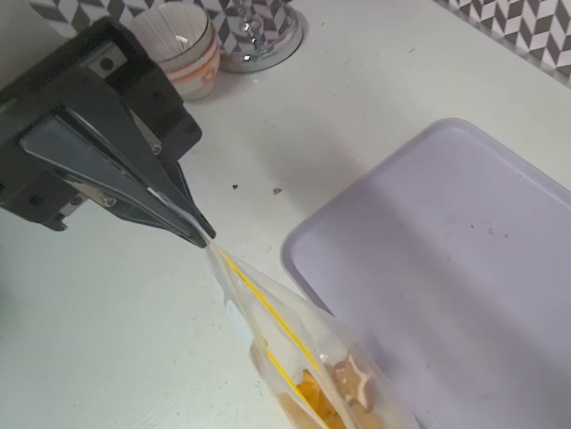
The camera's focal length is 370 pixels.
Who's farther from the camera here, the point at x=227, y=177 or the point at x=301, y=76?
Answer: the point at x=301, y=76
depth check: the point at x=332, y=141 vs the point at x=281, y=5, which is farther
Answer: the point at x=281, y=5
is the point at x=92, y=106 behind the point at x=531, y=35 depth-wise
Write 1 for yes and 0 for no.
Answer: 0
